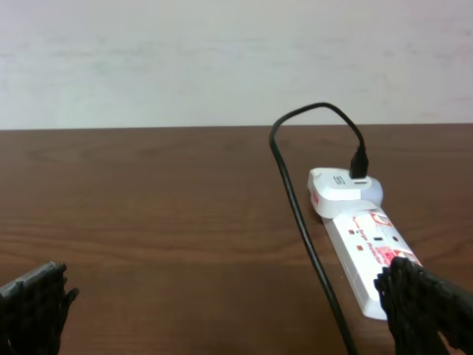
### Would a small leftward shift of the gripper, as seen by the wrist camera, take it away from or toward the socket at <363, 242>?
away from

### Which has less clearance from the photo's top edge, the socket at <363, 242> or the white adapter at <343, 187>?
the white adapter

